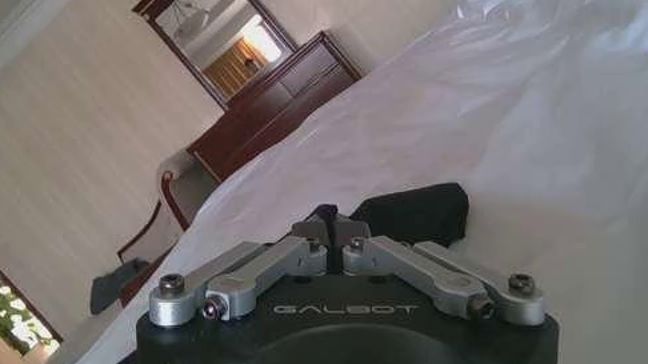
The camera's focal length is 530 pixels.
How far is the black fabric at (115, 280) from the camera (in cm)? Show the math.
Actual size: about 47.3 cm
Opposite edges: (89, 302), (141, 260)
Size in the image = sqrt((141 - 89)^2 + (302 - 260)^2) = 67 px
Distance from the camera = focal length * actual size / size in the image = 530 * 47.3 / 67 = 374.2 cm
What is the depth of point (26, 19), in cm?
379.8
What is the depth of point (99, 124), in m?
3.913
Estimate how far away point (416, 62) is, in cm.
86.9
